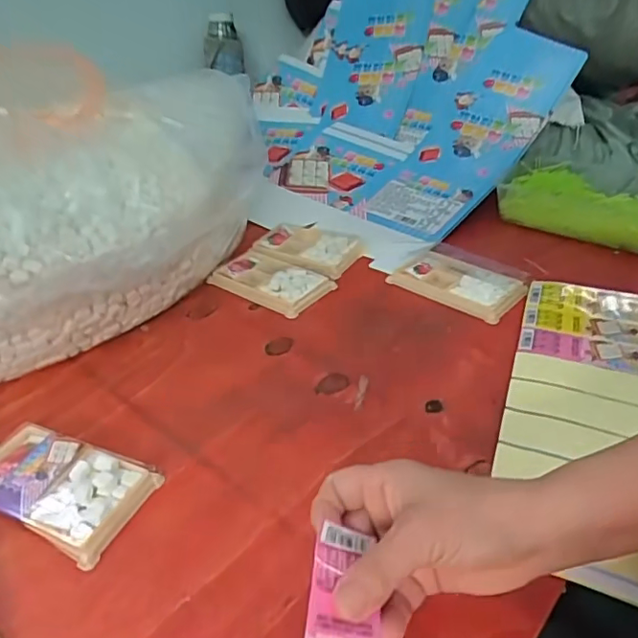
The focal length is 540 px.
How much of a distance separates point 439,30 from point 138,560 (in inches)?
32.22

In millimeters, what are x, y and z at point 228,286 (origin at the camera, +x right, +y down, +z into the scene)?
(-104, -37, 623)

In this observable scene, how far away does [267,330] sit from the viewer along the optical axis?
557 millimetres

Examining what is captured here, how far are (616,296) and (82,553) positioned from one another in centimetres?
52.5

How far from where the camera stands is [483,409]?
1.492 feet

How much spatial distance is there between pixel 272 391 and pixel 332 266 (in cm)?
21.4

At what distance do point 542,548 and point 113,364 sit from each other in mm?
407

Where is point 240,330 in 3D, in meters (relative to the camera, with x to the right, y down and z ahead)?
(-0.081, 0.011, 0.561)

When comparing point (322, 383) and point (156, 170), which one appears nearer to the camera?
point (322, 383)

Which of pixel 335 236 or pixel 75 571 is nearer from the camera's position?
pixel 75 571

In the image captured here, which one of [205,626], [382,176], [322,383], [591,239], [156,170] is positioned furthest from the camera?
[382,176]

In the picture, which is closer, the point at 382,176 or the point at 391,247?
the point at 391,247

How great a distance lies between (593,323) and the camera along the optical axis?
20.61 inches

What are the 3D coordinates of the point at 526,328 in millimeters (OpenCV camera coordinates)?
(202, 9, 525)

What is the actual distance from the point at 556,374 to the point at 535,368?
0.018 metres

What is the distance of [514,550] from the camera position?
263 millimetres

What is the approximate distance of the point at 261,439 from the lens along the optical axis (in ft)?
1.422

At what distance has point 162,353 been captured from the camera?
531 millimetres

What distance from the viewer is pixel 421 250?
651 millimetres

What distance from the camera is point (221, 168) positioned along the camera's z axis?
0.584 metres

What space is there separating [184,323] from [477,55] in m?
0.592

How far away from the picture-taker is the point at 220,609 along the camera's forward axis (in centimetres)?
32.8

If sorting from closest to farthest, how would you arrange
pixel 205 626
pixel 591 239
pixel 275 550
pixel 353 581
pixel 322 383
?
pixel 353 581 < pixel 205 626 < pixel 275 550 < pixel 322 383 < pixel 591 239
